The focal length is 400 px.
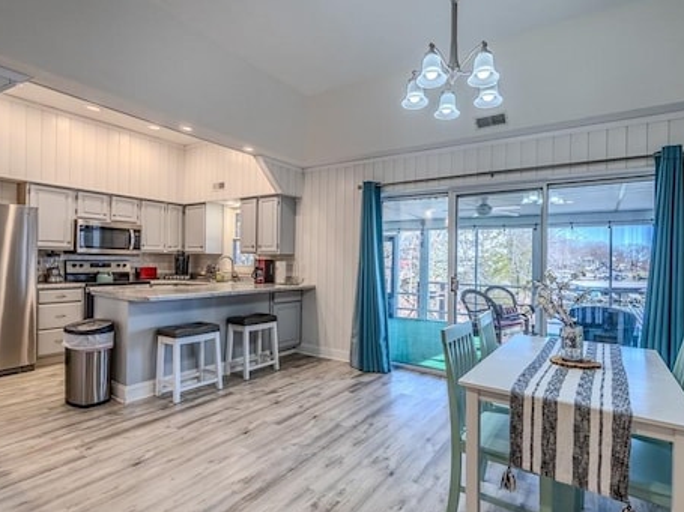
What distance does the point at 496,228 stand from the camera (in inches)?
156

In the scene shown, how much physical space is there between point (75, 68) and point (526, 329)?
13.9 ft

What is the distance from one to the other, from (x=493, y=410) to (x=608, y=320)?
6.81 ft

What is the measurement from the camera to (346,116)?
4238mm

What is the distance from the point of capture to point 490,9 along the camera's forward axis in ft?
9.18

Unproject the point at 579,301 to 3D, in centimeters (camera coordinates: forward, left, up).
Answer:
(195, -122, -23)

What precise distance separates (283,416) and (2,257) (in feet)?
11.0

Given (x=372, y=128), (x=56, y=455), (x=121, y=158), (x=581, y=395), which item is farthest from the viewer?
(x=121, y=158)

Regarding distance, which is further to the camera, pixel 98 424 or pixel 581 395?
pixel 98 424

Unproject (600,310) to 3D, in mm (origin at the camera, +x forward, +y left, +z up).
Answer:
(3425, -2338, -489)

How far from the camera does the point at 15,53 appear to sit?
8.22ft

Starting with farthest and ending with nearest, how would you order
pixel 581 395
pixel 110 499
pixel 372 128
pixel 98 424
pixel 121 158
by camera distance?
pixel 121 158
pixel 372 128
pixel 98 424
pixel 110 499
pixel 581 395

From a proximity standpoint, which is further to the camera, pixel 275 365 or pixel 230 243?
pixel 230 243

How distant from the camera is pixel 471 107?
3.49 m

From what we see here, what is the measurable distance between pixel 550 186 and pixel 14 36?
4101 millimetres

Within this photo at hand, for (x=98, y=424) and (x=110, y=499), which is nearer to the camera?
(x=110, y=499)

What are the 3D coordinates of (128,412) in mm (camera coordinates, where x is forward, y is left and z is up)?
(3250, 1692, -1252)

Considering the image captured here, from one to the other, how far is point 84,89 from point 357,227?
2842mm

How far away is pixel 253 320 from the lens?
4222 millimetres

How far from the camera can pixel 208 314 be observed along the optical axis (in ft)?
13.6

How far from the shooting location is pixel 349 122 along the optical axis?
13.9ft

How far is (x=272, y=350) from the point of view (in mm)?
4538

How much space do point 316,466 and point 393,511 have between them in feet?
1.98
